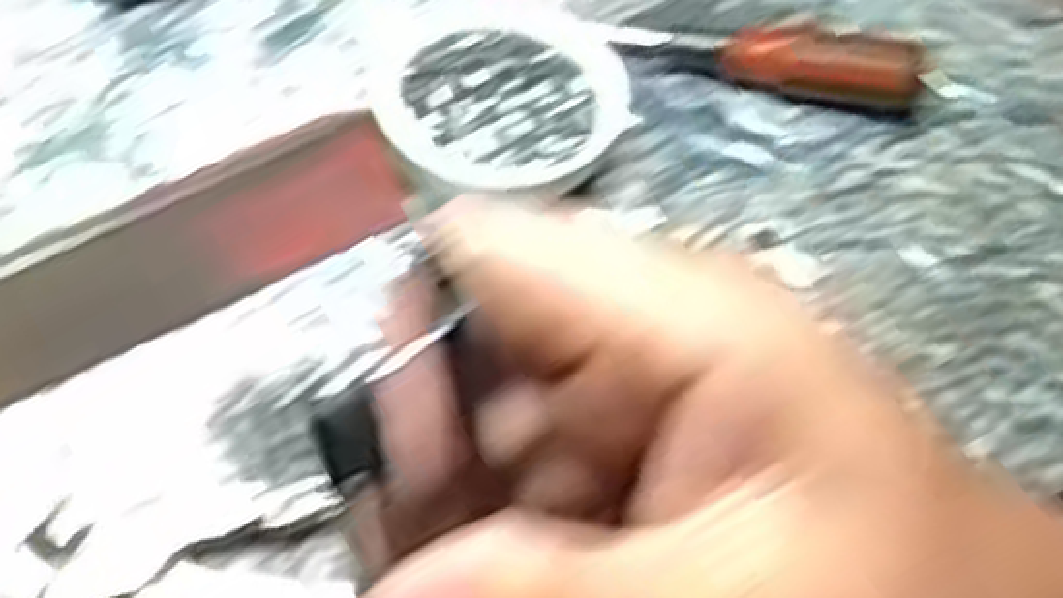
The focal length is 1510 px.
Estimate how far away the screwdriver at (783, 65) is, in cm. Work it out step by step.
Edges: (603, 32), (926, 86)
Real span parallel to the image plane ~ 10.6 cm
Span in pixels = sqrt((926 - 603)**2 + (86 - 32)**2) = 327 px
Distance from the camera = focal length * real span / span in pixels = 1510 * 10.6 / 327 = 48.9 cm
